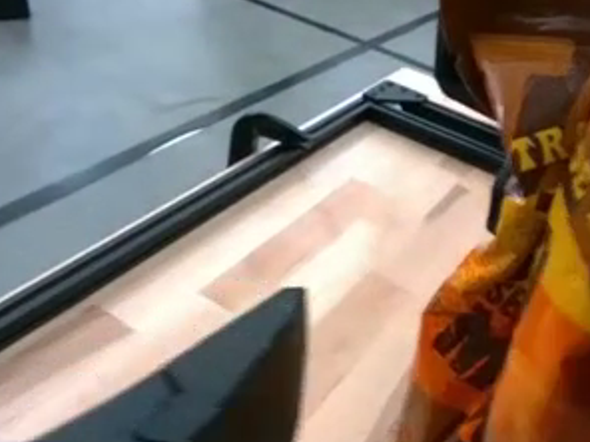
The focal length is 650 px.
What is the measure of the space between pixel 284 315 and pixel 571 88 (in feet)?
0.171

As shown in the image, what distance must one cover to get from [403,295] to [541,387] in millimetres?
431

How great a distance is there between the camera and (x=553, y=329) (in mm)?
86

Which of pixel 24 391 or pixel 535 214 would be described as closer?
pixel 535 214

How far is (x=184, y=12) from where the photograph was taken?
332.8cm

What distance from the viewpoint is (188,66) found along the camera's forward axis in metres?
2.847

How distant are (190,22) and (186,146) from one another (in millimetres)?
1179

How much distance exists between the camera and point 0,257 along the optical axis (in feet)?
5.871

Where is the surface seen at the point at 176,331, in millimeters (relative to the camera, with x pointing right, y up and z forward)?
(-80, -76, 465)

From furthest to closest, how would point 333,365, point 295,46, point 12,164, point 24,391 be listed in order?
point 295,46
point 12,164
point 333,365
point 24,391

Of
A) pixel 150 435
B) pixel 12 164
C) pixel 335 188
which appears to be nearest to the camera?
pixel 150 435

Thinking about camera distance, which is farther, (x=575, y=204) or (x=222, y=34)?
(x=222, y=34)

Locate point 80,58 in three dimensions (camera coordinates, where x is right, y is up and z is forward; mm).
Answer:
(-874, 675, 2797)

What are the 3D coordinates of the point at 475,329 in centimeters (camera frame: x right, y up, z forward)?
(3.3, -2.0, 11.4)

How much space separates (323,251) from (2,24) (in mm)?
2885

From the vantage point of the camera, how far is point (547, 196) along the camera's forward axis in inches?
3.65

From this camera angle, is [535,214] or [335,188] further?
[335,188]

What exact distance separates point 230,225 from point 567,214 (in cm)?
48.8

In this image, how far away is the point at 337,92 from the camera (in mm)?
2798

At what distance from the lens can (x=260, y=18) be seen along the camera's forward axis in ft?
11.201

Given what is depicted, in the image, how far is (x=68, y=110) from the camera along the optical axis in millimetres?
2441

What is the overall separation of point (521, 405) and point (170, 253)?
1.499ft

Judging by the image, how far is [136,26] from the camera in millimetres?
3115
